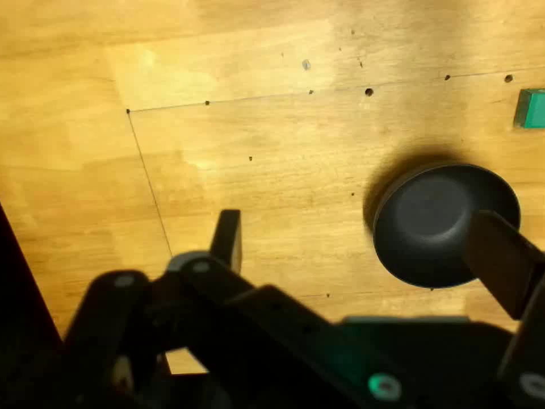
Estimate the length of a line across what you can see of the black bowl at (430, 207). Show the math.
Physical size ~ 16.6 cm
Edge pixels: (393, 276), (487, 169)
Size in pixels = sqrt((487 - 393)**2 + (276 - 169)**2) = 142 px
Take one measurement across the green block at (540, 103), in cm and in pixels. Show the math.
Physical size ~ 4.5 cm
Edge pixels: (540, 88), (540, 128)
Size in pixels = 128 - 88 = 40 px
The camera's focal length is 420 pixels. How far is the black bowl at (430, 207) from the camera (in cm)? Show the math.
Distance from the camera = focal length * physical size / size in pixels = 420 * 16.6 / 142 = 49.1 cm
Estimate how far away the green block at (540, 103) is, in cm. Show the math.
Distance from the camera = focal length * physical size / size in pixels = 420 * 4.5 / 40 = 47.2 cm
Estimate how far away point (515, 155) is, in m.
0.510
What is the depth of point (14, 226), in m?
0.596
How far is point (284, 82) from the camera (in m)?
0.498
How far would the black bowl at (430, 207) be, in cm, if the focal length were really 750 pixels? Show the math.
Distance from the camera = focal length * physical size / size in pixels = 750 * 16.6 / 142 = 87.7 cm
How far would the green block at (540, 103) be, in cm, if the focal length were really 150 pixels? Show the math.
Distance from the camera = focal length * physical size / size in pixels = 150 * 4.5 / 40 = 16.9 cm
